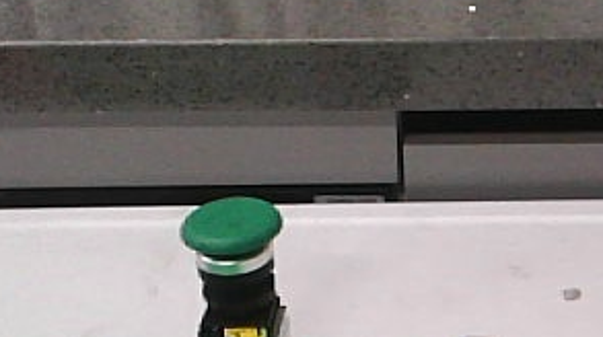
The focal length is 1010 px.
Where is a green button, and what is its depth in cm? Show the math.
Position in the image: (229, 227)
Opposite edges: (182, 228), (278, 228)
Apparent span = 278 − 182 = 96 px
True span ≈ 3.7 cm
Depth = focal length × true span ÷ apparent span = 1010 × 3.7 ÷ 96 = 38.9 cm
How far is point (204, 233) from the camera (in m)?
0.385
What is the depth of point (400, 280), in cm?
49.3
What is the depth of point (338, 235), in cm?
53.6
